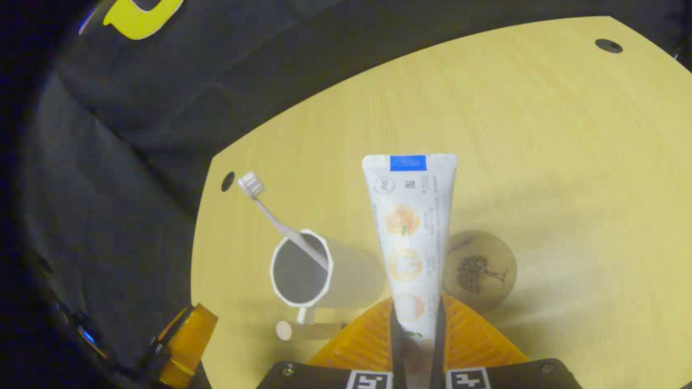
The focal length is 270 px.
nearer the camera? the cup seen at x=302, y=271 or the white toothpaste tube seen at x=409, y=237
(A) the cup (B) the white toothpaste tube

B

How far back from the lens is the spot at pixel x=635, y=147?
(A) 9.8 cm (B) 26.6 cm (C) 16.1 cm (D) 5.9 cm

C

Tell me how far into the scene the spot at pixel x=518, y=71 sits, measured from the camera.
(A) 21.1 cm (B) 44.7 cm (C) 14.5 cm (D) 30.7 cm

D

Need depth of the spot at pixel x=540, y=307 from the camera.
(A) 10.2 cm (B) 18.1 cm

B

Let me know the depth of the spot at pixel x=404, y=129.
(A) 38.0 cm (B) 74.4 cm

A

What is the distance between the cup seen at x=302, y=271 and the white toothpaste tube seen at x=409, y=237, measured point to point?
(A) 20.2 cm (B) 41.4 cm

A

